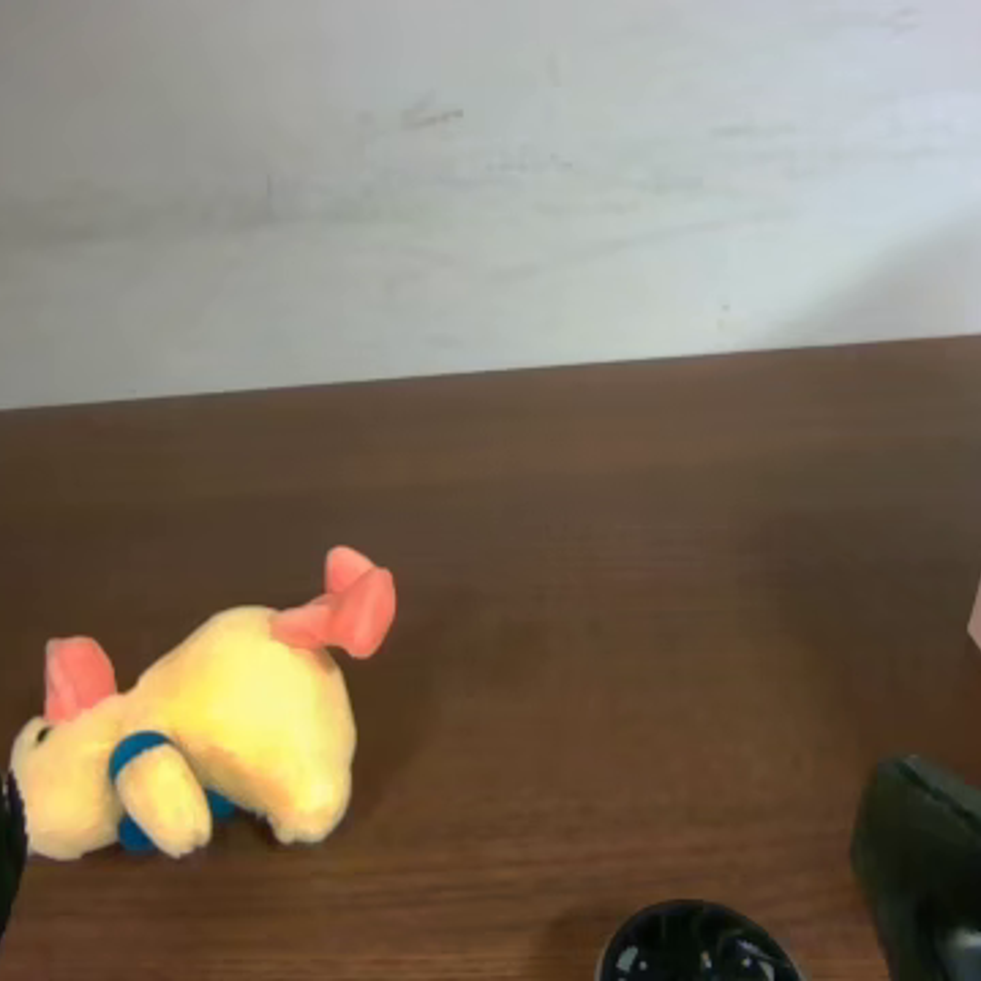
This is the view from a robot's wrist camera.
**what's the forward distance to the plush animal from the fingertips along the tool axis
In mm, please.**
152 millimetres

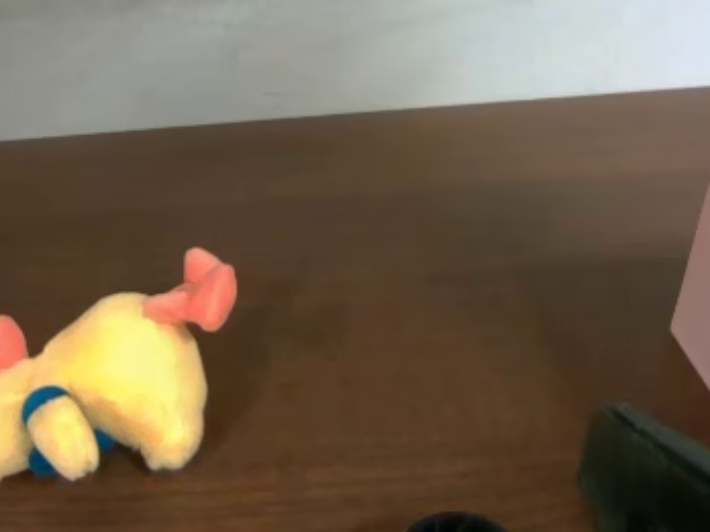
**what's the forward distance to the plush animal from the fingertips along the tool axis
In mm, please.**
149 millimetres

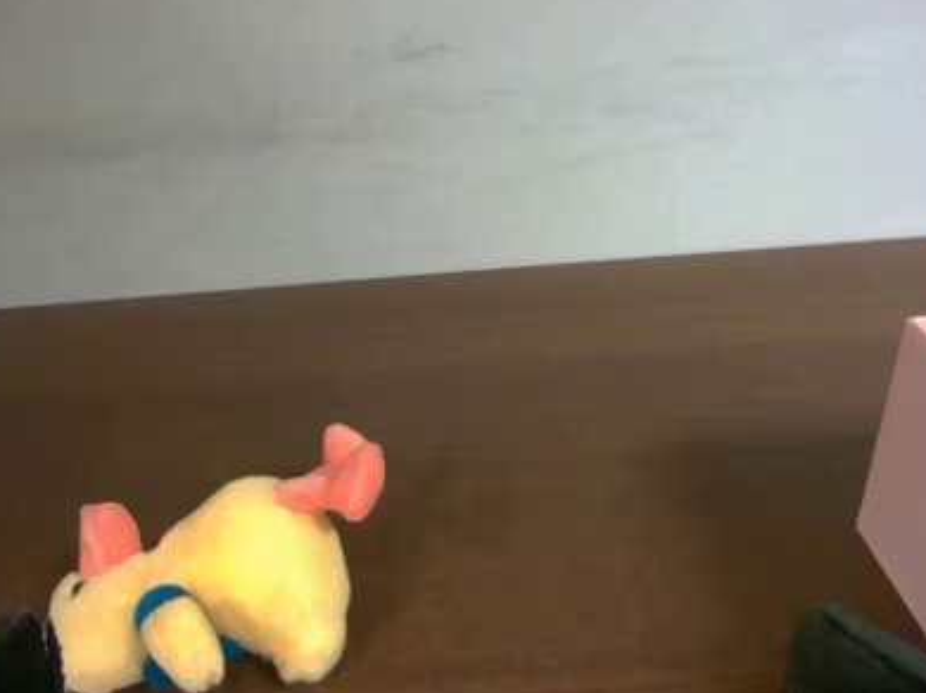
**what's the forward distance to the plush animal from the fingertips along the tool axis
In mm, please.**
149 millimetres

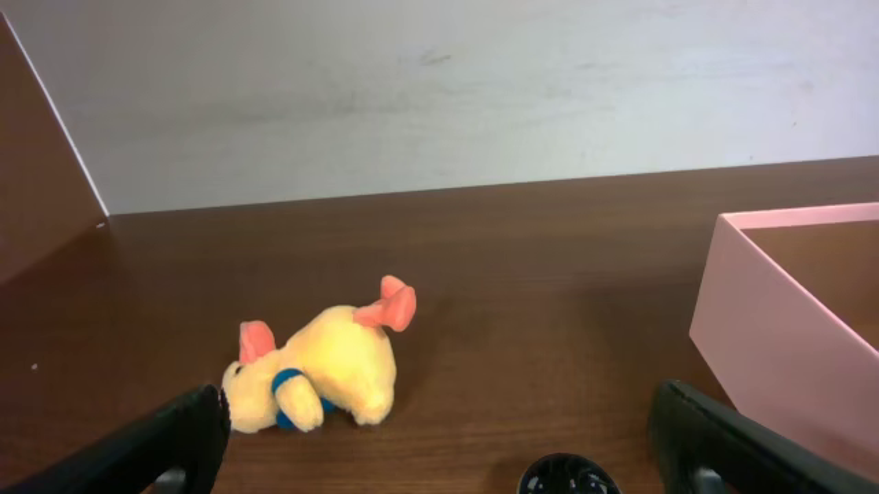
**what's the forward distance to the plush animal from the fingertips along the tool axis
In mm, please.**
149 millimetres

